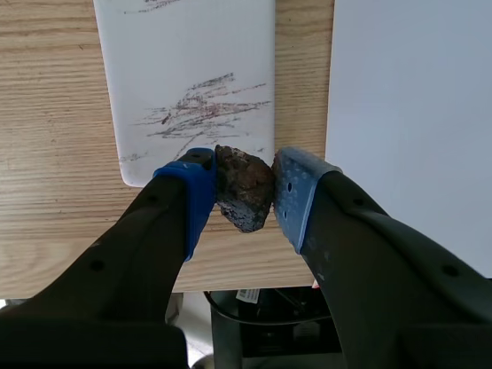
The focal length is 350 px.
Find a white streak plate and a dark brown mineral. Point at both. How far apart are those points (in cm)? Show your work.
White streak plate: at (184, 41), depth ≈ 11.8 cm
Dark brown mineral: at (243, 197), depth ≈ 12.9 cm
Offset across the image ≈ 5.8 cm
Depth offset = 12.9 − 11.8 = 1.1 cm
Total distance = √(offset across the image² + depth offset²) = √(5.8² + 1.1²) = 5.9 cm
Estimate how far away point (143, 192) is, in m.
0.103
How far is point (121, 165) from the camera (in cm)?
13.6
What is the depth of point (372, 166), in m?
0.150
